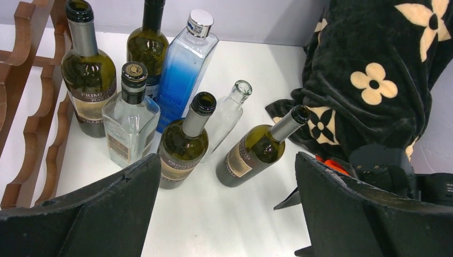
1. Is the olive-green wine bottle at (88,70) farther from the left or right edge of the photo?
Right.
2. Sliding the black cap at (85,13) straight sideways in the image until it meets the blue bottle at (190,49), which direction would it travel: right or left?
Right.
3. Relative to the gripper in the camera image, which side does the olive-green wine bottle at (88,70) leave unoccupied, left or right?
Right.
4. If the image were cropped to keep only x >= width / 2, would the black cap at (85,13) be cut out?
Yes.
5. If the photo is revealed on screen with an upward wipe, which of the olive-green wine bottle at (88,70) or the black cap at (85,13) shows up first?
The olive-green wine bottle.
